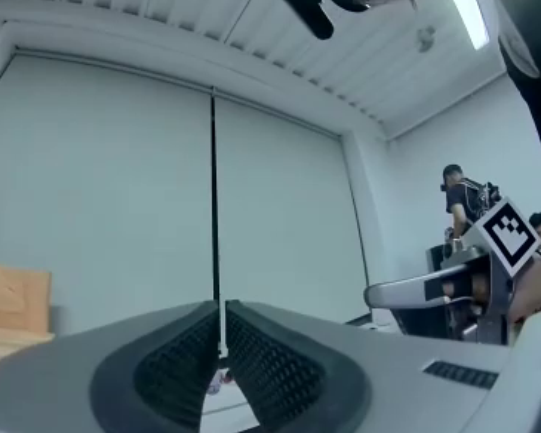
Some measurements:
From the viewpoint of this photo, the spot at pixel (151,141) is 4.3 ft away.
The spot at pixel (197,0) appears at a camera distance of 3.9 ft.
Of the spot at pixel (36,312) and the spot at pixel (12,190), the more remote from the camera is the spot at pixel (12,190).
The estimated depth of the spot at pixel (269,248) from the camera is 5.5 ft.
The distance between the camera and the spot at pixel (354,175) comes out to 8.4 ft.
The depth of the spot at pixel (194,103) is 5.3 ft.
